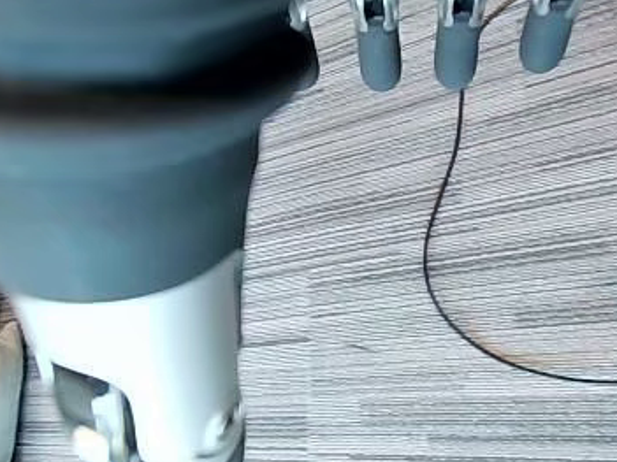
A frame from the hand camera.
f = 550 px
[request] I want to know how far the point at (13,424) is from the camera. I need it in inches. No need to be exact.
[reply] About 44 inches.
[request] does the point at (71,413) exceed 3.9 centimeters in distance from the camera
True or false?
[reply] True.
